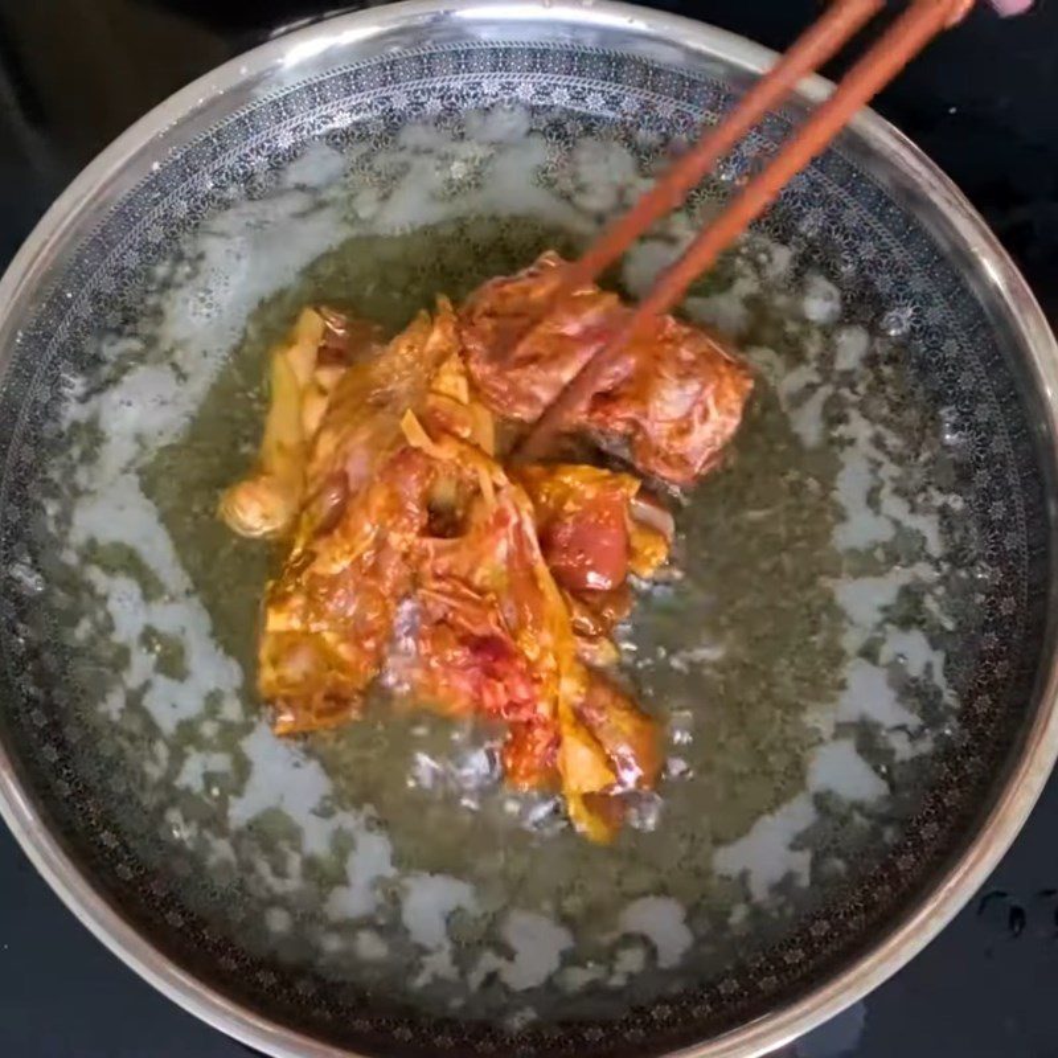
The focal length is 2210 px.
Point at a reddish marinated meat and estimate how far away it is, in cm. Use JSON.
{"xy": [475, 524], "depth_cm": 68.3}
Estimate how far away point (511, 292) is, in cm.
69.7
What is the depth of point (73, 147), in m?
0.751
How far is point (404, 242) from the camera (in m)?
0.721
